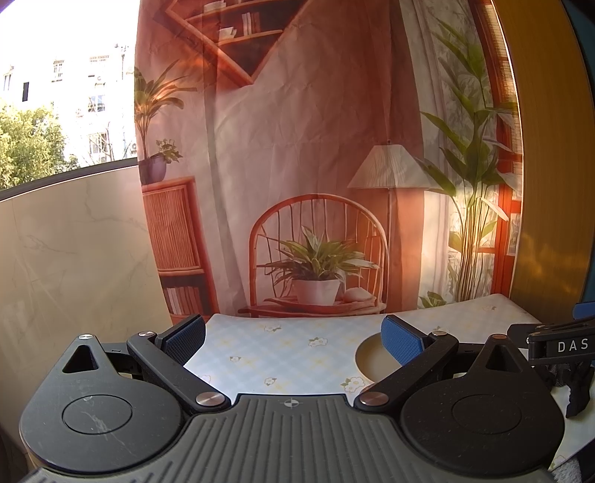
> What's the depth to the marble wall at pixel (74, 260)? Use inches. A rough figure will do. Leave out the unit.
30
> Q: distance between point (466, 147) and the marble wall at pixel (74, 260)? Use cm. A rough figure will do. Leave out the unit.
133
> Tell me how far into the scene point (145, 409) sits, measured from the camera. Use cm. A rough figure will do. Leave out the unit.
5
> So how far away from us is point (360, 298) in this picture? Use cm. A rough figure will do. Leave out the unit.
82
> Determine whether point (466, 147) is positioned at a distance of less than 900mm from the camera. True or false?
true
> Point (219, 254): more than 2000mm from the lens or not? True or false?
false
